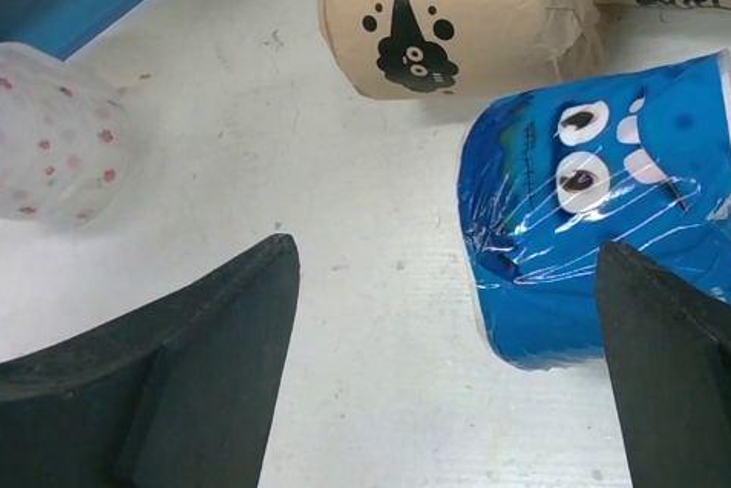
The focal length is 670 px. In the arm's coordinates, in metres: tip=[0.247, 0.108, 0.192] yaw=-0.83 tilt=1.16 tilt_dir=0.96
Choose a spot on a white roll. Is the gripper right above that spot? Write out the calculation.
White roll: pixel (0, 138)
Going straight down, the gripper lands at: (561, 275)
Error right in the image: about -0.360 m
Error up in the image: about 0.096 m
Image right, in the arm's axes = (cos(yaw), sin(yaw)) = (cos(-0.83), sin(-0.83)) = (0.675, -0.738)
Image up, in the arm's axes = (-sin(yaw), cos(yaw)) = (0.738, 0.675)
Move = error right * image right + error up * image up = -0.360 * (0.675, -0.738) + 0.096 * (0.738, 0.675) = (-0.172, 0.330) m
New position = tip + move = (0.247, 0.108) + (-0.172, 0.330) = (0.075, 0.438) m
Distance to move = sqrt((-0.172)^2 + 0.330^2) = 0.372 m
Lined up (within 0.02 m)? 0.372 >= 0.02, so no
